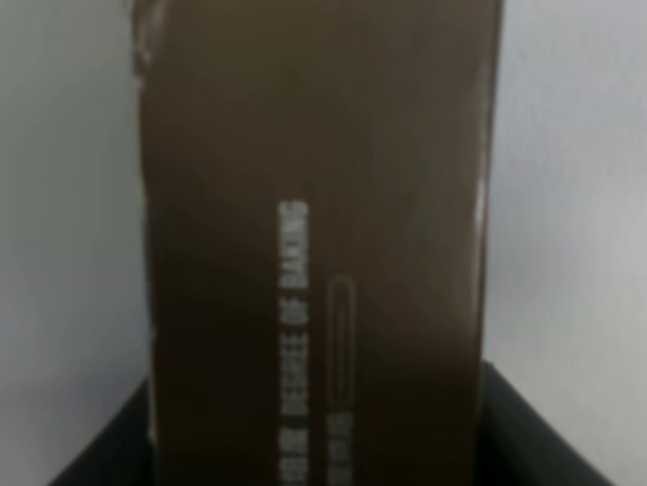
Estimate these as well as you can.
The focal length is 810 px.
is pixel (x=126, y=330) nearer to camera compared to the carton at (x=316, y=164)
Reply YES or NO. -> NO
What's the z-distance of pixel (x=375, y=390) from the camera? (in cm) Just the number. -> 9
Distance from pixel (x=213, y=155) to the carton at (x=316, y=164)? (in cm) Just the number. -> 1
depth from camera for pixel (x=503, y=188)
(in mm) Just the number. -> 145
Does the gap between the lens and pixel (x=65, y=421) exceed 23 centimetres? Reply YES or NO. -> NO
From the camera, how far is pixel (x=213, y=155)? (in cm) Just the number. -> 8
